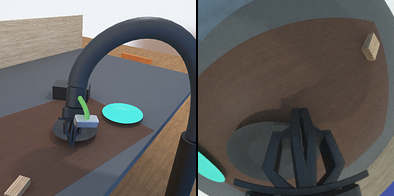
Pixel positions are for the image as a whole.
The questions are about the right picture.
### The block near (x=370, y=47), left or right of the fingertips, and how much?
Right: 5.6 inches

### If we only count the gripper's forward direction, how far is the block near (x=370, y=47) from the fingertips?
2.3 inches

